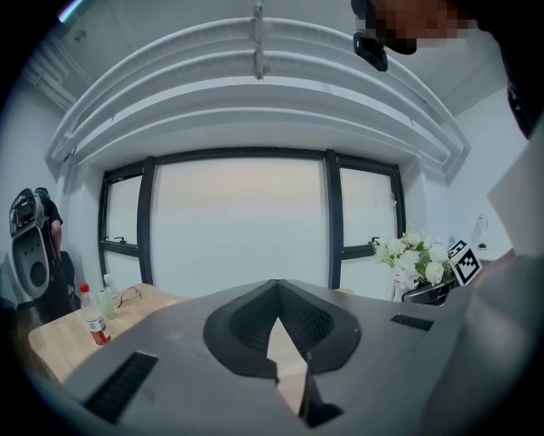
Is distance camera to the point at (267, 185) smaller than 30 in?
no
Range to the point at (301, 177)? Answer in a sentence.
From the look of it, the point at (301, 177) is 40.9 in from the camera.
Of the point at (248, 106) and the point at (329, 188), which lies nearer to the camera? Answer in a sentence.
The point at (248, 106) and the point at (329, 188) differ in depth, and the closer of them is the point at (248, 106).
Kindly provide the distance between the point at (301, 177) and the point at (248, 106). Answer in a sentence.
Between the point at (301, 177) and the point at (248, 106), the distance is 26.5 in.
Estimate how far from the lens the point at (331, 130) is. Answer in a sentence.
The point at (331, 130) appears at a camera distance of 29.0 in.
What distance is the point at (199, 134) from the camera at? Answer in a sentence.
Measured from the camera, the point at (199, 134) is 28.5 in away.
